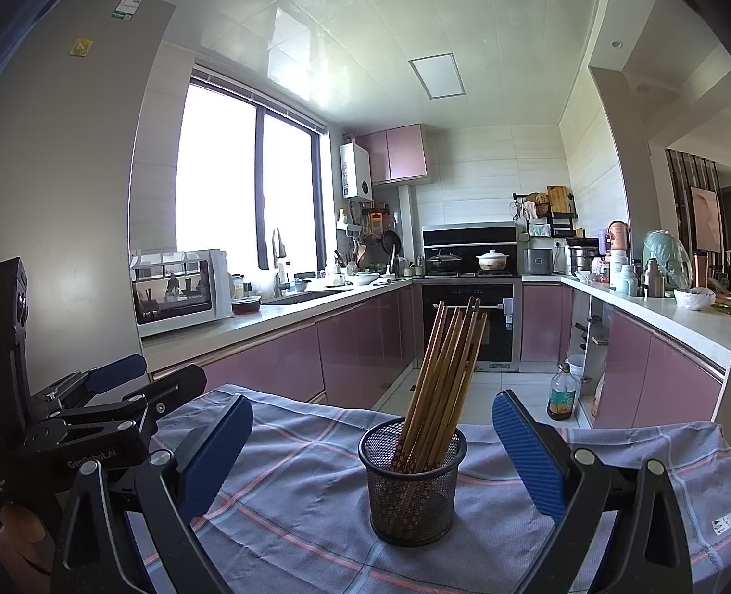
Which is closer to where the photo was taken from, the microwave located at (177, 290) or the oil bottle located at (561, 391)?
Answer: The microwave.
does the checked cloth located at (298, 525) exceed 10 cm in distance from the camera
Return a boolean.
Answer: True
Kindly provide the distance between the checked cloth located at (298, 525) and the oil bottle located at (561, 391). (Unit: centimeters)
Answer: 167.9 cm.
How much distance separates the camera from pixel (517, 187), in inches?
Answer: 95.4 in.
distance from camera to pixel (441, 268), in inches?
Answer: 96.5 in.
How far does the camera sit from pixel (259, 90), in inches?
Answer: 63.4 in.
